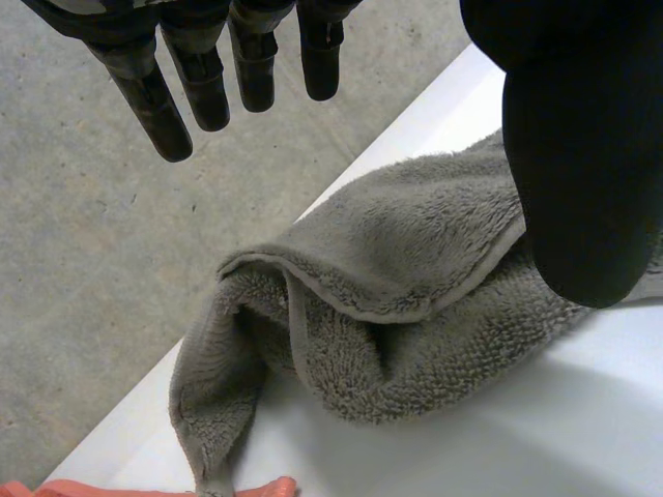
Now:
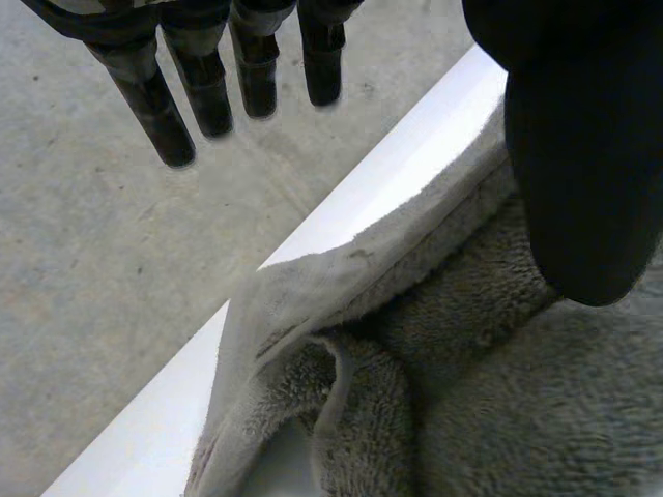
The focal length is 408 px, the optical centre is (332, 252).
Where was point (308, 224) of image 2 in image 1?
[355, 168]
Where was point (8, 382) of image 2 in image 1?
[77, 308]
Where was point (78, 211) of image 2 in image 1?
[136, 147]
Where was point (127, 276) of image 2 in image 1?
[182, 213]
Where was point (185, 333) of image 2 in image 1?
hidden
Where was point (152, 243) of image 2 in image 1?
[206, 182]
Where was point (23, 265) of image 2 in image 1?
[86, 198]
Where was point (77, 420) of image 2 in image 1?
[138, 348]
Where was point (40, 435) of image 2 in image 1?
[106, 359]
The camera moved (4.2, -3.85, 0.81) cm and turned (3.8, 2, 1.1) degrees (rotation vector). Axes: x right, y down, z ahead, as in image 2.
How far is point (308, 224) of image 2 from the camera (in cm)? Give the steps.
In image 1: (355, 168)
Lens distortion: small
Corrected for the turn = (355, 168) rotated by (-3.8, -2, -1.1) degrees = (339, 196)
Parallax in x = 339 - 308 = 31 px
Pixels from centre = 339 - 332 = 7 px
Depth = (focal length * move right - pixels from centre * move ahead) / parallax = (408 * 4.2 - 7 * 0.81) / 31 = (1713.6 - 5.67) / 31 = 1707.93 / 31 = 55.1 cm
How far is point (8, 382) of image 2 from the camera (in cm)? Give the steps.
In image 1: (77, 308)
Lens distortion: small
Corrected for the turn = (77, 308) rotated by (-3.8, -2, -1.1) degrees = (55, 343)
Parallax in x = 55 - 8 = 47 px
Pixels from centre = 55 - 332 = -277 px
Depth = (focal length * move right - pixels from centre * move ahead) / parallax = (408 * 4.2 - (-277) * 0.81) / 47 = (1713.6 - (-224.37)) / 47 = 1937.97 / 47 = 41.2 cm
